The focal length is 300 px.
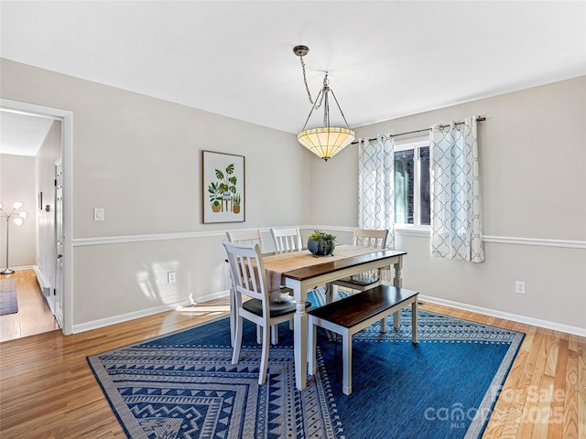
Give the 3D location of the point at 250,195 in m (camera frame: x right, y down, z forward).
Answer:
(-0.63, -0.36, 4.43)

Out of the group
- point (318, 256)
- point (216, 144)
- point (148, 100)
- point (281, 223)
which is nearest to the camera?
point (318, 256)

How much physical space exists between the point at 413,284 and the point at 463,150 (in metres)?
1.82

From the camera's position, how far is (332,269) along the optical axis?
7.45 feet

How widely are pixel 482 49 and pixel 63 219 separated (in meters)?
3.99

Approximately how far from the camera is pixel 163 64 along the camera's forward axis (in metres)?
2.65

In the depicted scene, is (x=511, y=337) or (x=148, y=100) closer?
(x=511, y=337)

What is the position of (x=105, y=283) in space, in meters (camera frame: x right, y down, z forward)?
(-1.93, 0.67, 3.10)

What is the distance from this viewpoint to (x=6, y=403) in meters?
1.89

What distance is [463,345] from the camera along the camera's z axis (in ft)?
8.81

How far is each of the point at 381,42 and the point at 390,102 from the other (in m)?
1.43

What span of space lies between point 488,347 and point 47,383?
11.4 ft

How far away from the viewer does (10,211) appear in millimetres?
6086

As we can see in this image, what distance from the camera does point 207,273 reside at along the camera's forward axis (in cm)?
397

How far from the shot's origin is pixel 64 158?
2859 millimetres

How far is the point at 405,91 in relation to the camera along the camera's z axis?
10.8 feet

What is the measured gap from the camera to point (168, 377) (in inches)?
86.7

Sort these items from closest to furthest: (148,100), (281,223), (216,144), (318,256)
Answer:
(318,256) < (148,100) < (216,144) < (281,223)

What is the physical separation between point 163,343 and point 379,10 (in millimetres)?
3127

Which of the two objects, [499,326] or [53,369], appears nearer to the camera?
[53,369]

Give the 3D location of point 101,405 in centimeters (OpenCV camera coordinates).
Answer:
(-120, 116, 188)

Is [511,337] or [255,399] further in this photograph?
[511,337]

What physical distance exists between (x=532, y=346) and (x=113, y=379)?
11.4 ft
